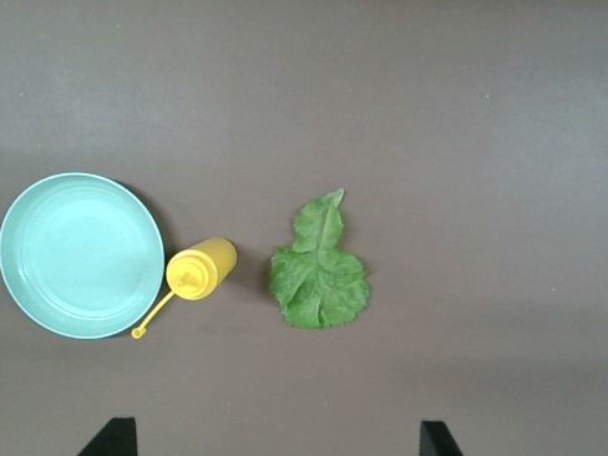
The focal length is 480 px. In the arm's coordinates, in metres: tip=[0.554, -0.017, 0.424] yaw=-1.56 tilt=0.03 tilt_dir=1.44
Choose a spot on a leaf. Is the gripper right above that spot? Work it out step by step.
Leaf: pixel (318, 284)
Spot straight below the gripper: (311, 267)
Offset right in the picture ≈ 0.007 m
Offset up in the picture ≈ -0.021 m
Picture right, in the arm's axes = (cos(yaw), sin(yaw)) = (cos(-1.56), sin(-1.56)) = (0.011, -1.000)
Picture up, in the arm's axes = (-sin(yaw), cos(yaw)) = (1.000, 0.011)
Move = offset right × picture right + offset up × picture up = 0.007 × (0.011, -1.000) + (-0.021) × (1.000, 0.011) = (-0.021, -0.007) m
Target = tip + move = (0.554, -0.017) + (-0.021, -0.007) = (0.533, -0.024) m
Length of the move = √((-0.021)² + (-0.007)²) = 0.022 m
Lined up (within 0.02 m)? 0.022 ≥ 0.02, so no
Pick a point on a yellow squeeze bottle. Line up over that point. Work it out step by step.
Yellow squeeze bottle: pixel (199, 267)
Spot straight below the gripper: (311, 267)
Offset right in the picture ≈ -0.098 m
Offset up in the picture ≈ 0.020 m
Picture right, in the arm's axes = (cos(yaw), sin(yaw)) = (cos(-1.56), sin(-1.56)) = (0.011, -1.000)
Picture up, in the arm's axes = (-sin(yaw), cos(yaw)) = (1.000, 0.011)
Move = offset right × picture right + offset up × picture up = -0.098 × (0.011, -1.000) + 0.020 × (1.000, 0.011) = (0.019, 0.098) m
Target = tip + move = (0.554, -0.017) + (0.019, 0.098) = (0.573, 0.081) m
Length of the move = √(0.019² + 0.098²) = 0.100 m
Lined up before moving (within 0.02 m)? 0.100 ≥ 0.02, so no
